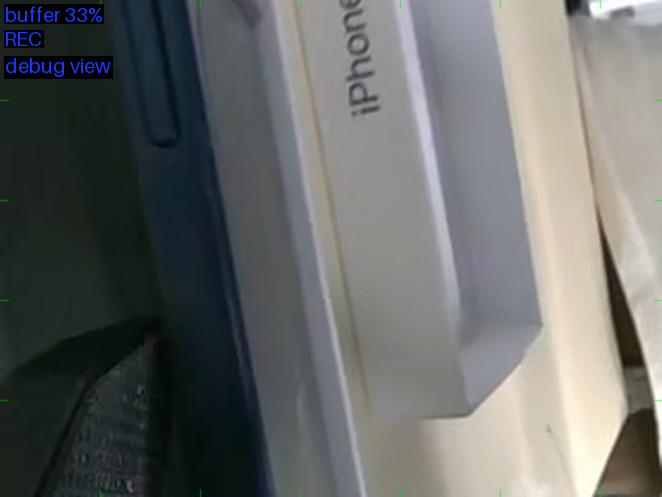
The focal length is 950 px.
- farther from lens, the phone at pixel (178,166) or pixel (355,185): pixel (355,185)
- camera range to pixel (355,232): 25cm
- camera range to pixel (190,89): 9cm
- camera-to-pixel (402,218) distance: 25cm
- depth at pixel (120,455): 8cm
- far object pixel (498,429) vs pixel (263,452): pixel (498,429)
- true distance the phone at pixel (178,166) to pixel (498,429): 28cm
